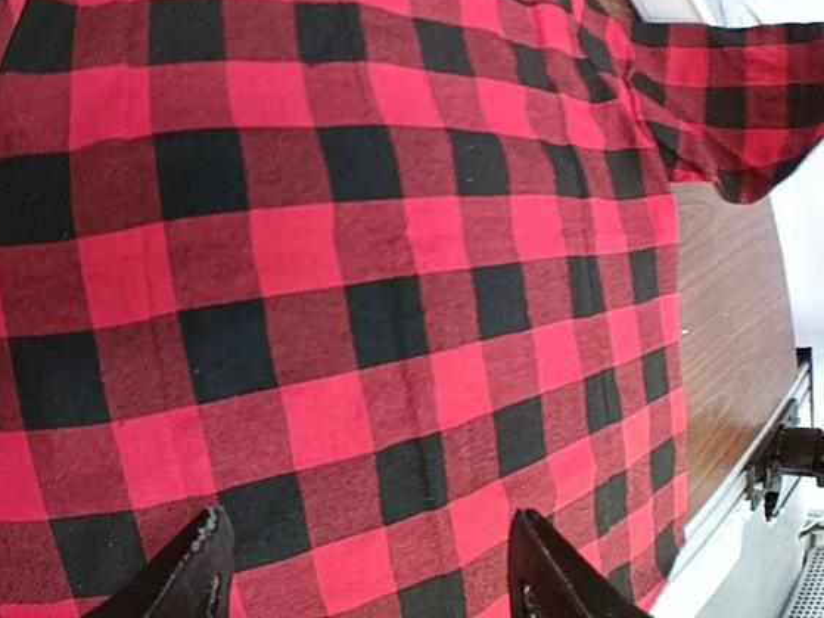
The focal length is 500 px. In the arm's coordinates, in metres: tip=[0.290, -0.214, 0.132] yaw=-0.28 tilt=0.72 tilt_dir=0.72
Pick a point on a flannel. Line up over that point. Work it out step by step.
Flannel: at (288, 213)
Going straight down, the gripper lands at: (246, 442)
Error right in the image ≈ 0.015 m
Error up in the image ≈ 0.103 m
Image right, in the arm's axes = (cos(yaw), sin(yaw)) = (cos(-0.28), sin(-0.28)) = (0.961, -0.276)
Image up, in the arm's axes = (-sin(yaw), cos(yaw)) = (0.276, 0.961)
Move = error right × image right + error up × image up = 0.015 × (0.961, -0.276) + 0.103 × (0.276, 0.961) = (0.043, 0.095) m
New position = tip + move = (0.290, -0.214) + (0.043, 0.095) = (0.333, -0.119) m
Distance to move = √(0.043² + 0.095²) = 0.104 m
Lined up to begin with (within 0.02 m)? 0.104 ≥ 0.02, so no
